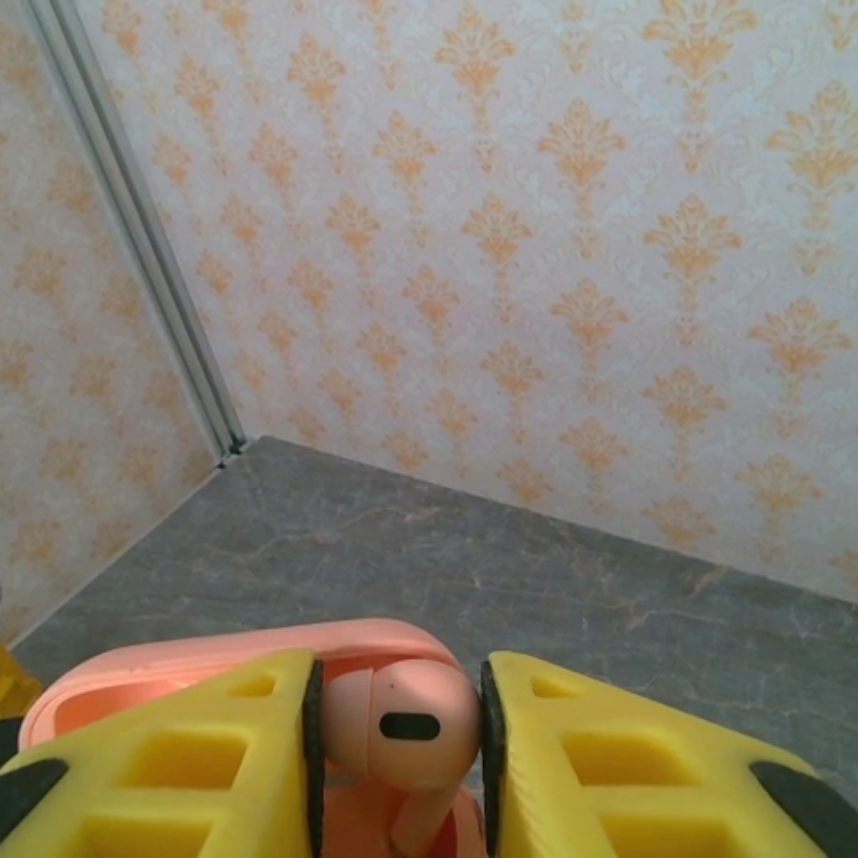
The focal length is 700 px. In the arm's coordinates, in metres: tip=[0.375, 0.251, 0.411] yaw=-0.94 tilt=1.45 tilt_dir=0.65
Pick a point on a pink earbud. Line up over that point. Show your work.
Pink earbud: pixel (401, 723)
Spot straight below the gripper: (408, 686)
Offset right in the image: about -0.001 m
Offset up in the image: about -0.003 m
Image right, in the arm's axes = (cos(yaw), sin(yaw)) = (cos(-0.94), sin(-0.94)) = (0.590, -0.808)
Image up, in the arm's axes = (-sin(yaw), cos(yaw)) = (0.808, 0.590)
Move = offset right * image right + offset up * image up = -0.001 * (0.590, -0.808) + (-0.003) * (0.808, 0.590) = (-0.003, -0.001) m
Goal = tip + move = (0.375, 0.251) + (-0.003, -0.001) = (0.372, 0.250) m
Distance to move = sqrt((-0.003)^2 + (-0.001)^2) = 0.003 m
Lined up before the move (within 0.02 m)? 0.003 < 0.02, so yes
